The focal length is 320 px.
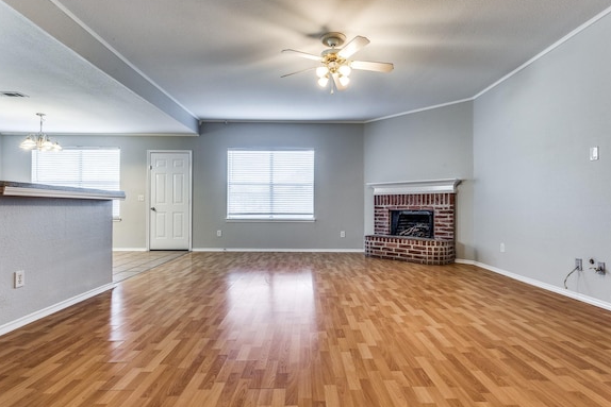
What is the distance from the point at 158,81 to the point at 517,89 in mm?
4656

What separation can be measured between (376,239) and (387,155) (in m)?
1.59

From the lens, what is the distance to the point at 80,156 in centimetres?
657

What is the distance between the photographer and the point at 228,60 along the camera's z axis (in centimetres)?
369

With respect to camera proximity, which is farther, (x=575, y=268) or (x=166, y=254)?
(x=166, y=254)

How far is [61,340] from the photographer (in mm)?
2165

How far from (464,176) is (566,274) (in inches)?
87.5

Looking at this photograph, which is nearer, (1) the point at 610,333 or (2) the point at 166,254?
(1) the point at 610,333

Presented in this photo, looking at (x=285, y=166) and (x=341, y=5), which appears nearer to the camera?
(x=341, y=5)

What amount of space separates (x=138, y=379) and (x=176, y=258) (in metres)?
4.10

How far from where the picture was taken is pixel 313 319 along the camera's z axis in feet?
8.24

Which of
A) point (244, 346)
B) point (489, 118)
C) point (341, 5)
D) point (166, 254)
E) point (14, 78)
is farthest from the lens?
point (166, 254)

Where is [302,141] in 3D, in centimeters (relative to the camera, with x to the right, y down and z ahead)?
(-5, -122, 637)

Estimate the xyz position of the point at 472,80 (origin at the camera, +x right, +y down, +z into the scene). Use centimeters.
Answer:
(225, -166, 431)

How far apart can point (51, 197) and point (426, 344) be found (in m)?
3.10

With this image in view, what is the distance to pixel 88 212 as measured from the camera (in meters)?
3.31

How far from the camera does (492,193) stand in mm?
4540

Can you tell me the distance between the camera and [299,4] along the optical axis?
8.81 ft

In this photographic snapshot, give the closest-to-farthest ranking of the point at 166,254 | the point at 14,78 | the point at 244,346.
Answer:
the point at 244,346
the point at 14,78
the point at 166,254

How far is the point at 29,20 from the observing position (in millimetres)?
2520

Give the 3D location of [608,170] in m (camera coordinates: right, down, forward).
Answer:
(2.68, -0.29, 2.78)

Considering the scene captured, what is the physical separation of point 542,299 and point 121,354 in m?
3.59

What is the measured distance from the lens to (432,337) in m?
2.14
